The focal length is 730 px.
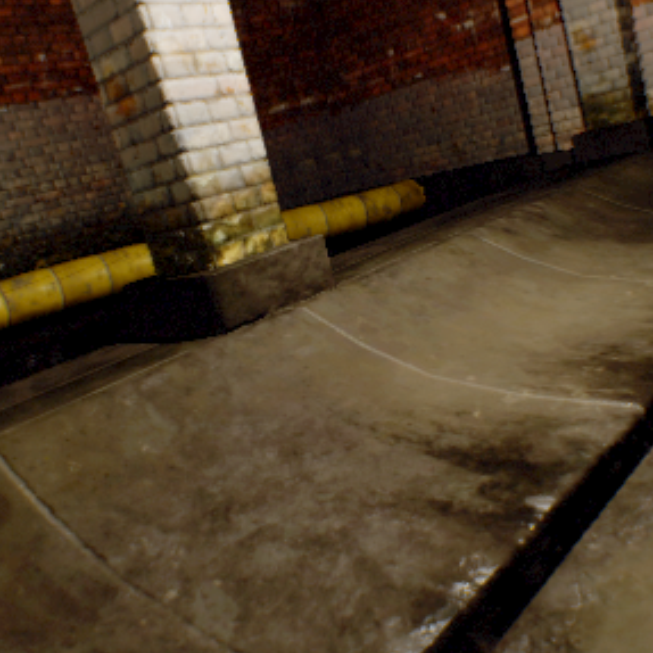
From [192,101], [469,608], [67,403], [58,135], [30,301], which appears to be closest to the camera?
[469,608]

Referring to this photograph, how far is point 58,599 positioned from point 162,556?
0.24 m

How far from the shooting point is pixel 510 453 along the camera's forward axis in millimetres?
1963

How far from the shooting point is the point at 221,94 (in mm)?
2866

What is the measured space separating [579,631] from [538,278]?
2.10 metres

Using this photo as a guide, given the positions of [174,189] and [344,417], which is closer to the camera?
[344,417]

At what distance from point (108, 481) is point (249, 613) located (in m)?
0.64

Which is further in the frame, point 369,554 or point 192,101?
point 192,101

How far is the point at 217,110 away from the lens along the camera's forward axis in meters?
2.85

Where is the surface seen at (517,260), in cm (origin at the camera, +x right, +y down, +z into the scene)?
(93, -33, 353)

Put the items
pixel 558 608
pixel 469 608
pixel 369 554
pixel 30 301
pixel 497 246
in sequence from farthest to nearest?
pixel 30 301, pixel 497 246, pixel 369 554, pixel 558 608, pixel 469 608

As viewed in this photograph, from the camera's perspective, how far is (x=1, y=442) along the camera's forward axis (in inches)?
81.1

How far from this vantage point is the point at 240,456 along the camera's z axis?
2116 millimetres

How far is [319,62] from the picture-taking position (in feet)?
29.7

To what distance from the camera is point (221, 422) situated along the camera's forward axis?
226 cm

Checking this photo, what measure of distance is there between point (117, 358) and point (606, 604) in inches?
76.6

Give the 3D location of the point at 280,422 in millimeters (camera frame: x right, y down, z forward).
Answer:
(-140, 285, 2270)

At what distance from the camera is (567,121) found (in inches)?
255

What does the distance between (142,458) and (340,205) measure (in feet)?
19.9

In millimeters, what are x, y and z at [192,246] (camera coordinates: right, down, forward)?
(-534, -326, 2884)

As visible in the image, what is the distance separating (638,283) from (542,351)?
2.85ft

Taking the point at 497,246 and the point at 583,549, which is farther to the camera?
the point at 497,246

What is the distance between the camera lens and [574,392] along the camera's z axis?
7.38 feet
